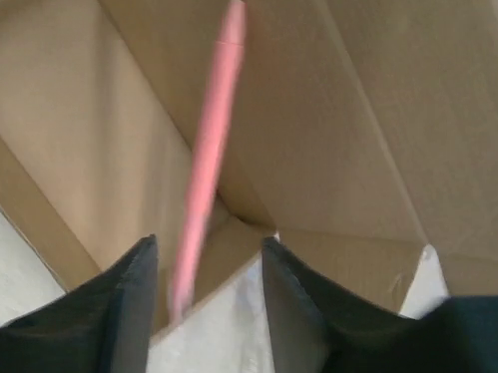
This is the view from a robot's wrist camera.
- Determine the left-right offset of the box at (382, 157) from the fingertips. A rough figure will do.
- right by 7 centimeters
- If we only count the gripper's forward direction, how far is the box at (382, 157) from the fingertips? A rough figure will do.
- 3 centimeters
